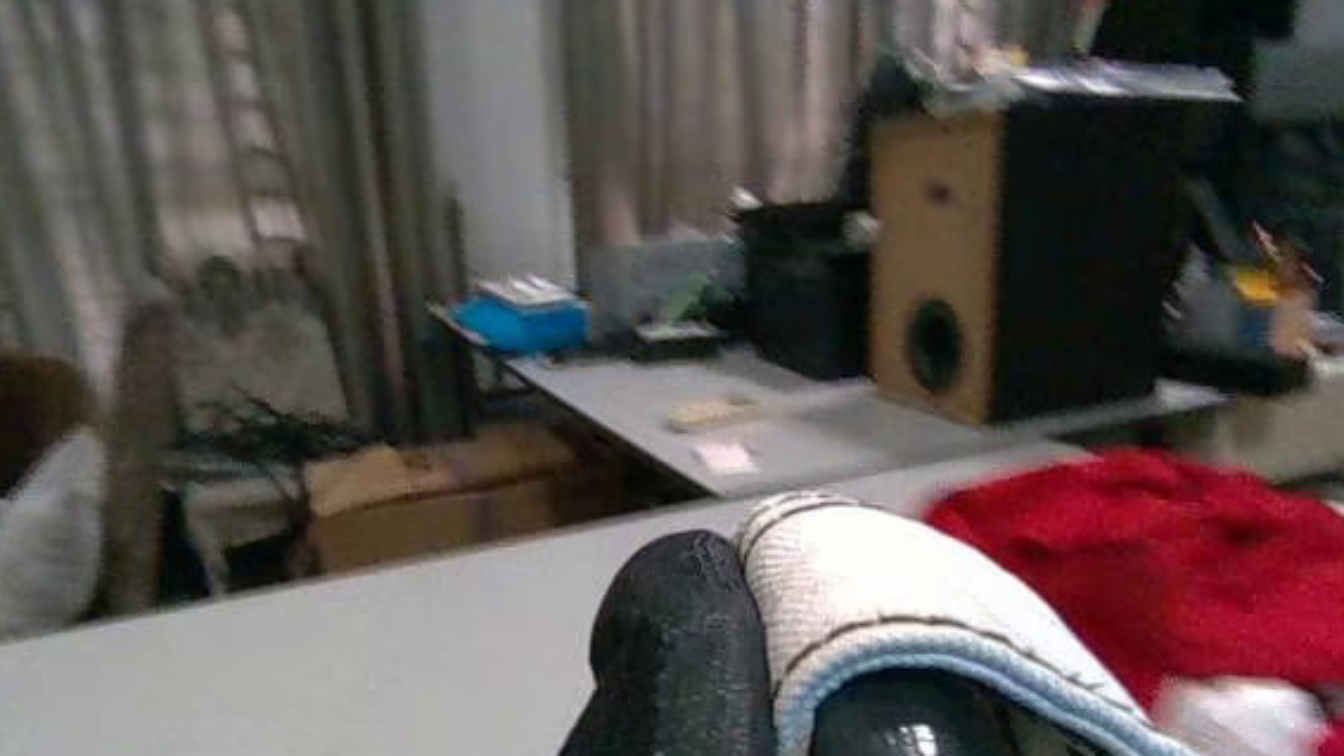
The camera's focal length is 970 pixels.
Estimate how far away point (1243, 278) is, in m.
1.113
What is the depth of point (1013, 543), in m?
0.502
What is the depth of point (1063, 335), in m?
0.951
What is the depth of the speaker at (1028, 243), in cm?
90.7
